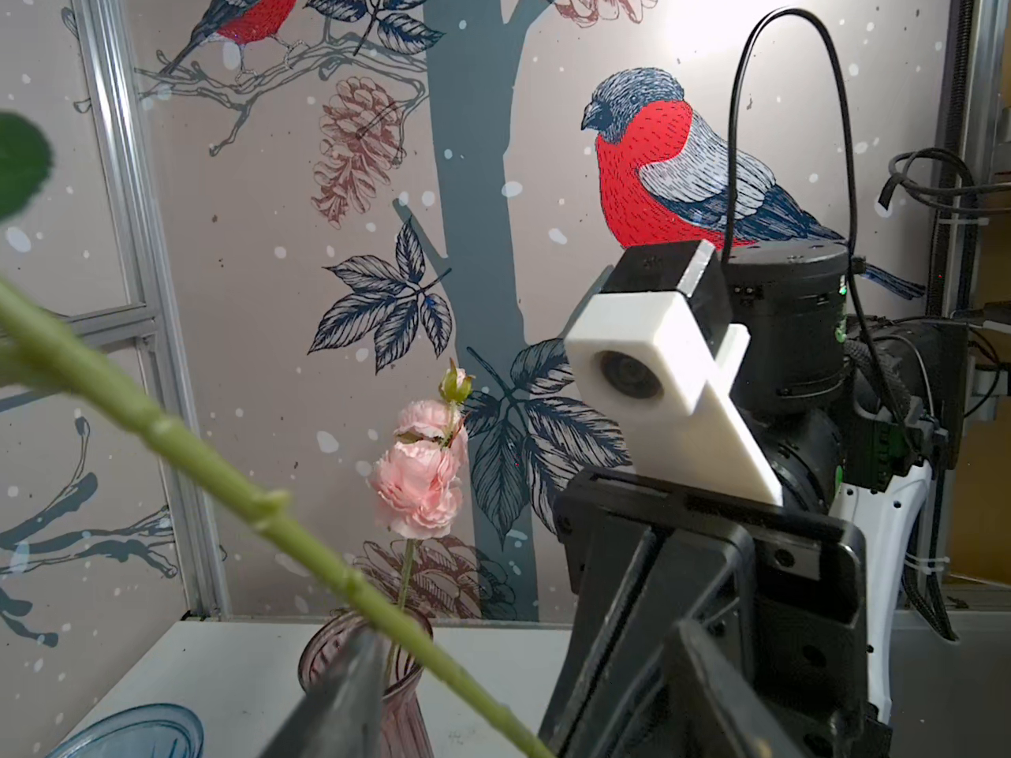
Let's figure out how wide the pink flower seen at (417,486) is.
That'd be about 0.065m.
